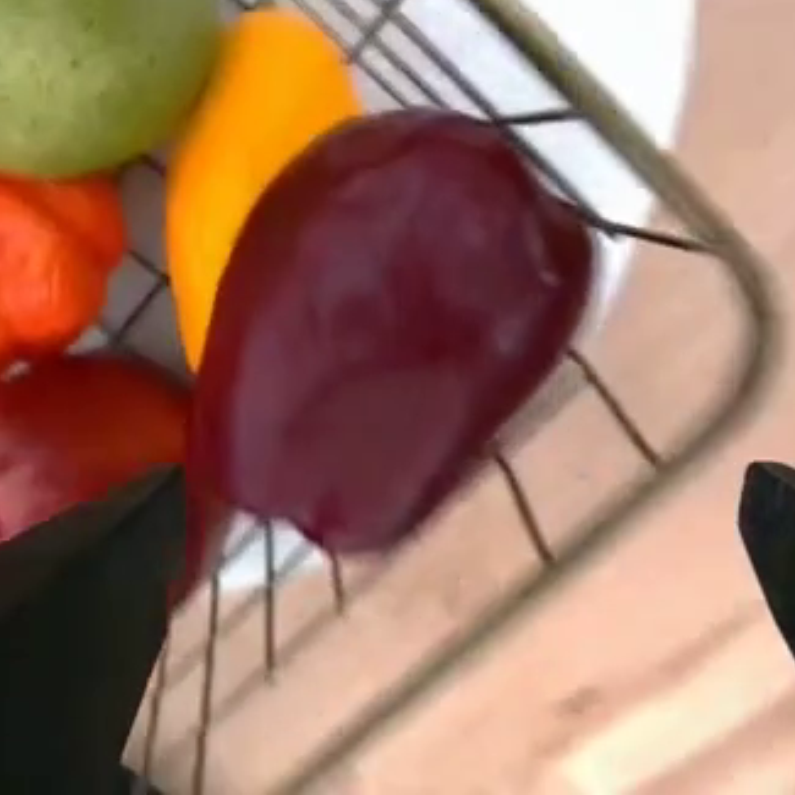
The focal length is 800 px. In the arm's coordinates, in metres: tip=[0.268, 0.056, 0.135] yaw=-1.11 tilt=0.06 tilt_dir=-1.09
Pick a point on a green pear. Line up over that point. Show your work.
Green pear: pixel (20, 25)
Where the gripper would land: (435, 412)
Error right in the picture ≈ -0.068 m
Error up in the picture ≈ 0.064 m
Picture right, in the arm's axes = (cos(yaw), sin(yaw)) = (cos(-1.11), sin(-1.11)) = (0.445, -0.896)
Picture up, in the arm's axes = (-sin(yaw), cos(yaw)) = (0.896, 0.445)
Move = error right · picture right + error up · picture up = -0.068 · (0.445, -0.896) + 0.064 · (0.896, 0.445) = (0.027, 0.089) m
Goal = tip + move = (0.268, 0.056) + (0.027, 0.089) = (0.295, 0.145) m
Distance to move = √(0.027² + 0.089²) = 0.093 m
Lined up already (within 0.02 m)? 0.093 ≥ 0.02, so no
